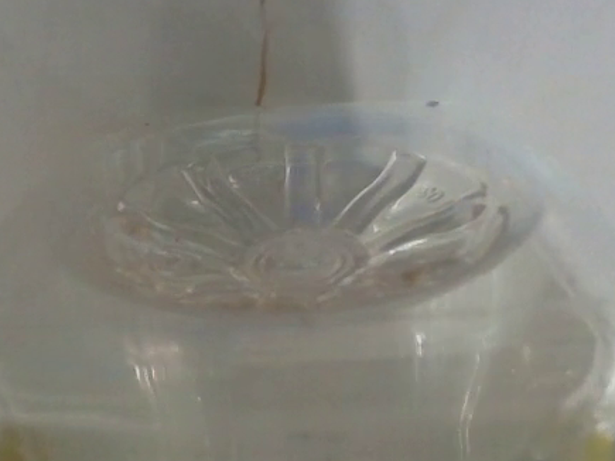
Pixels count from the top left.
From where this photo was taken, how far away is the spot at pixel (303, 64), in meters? 0.081 m
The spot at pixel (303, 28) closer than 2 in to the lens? no
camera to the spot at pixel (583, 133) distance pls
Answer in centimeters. 8.5 cm
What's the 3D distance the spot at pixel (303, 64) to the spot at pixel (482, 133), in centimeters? 3.0 cm
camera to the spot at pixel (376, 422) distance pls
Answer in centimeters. 11.8 cm
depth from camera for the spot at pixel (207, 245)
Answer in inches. 3.9 in
